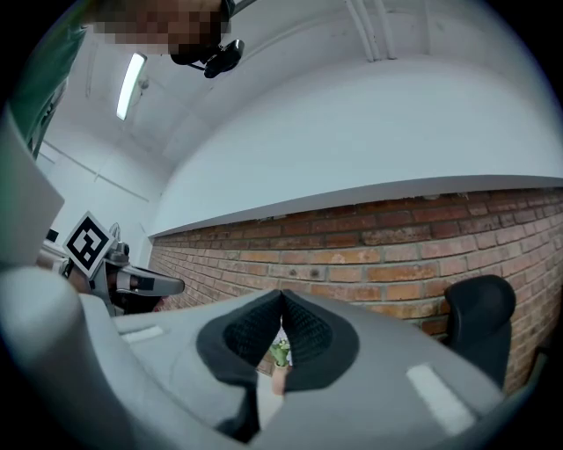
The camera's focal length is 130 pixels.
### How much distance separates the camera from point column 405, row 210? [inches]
That's 14.2 in.

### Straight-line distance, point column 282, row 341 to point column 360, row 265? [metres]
I get 0.321 m.

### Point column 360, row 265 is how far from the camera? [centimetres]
About 38.4 cm from the camera.

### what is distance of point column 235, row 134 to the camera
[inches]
Point column 235, row 134 sits about 38.3 in away.

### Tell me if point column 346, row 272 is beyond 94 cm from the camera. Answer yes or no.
No.

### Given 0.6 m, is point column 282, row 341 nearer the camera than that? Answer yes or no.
Yes.

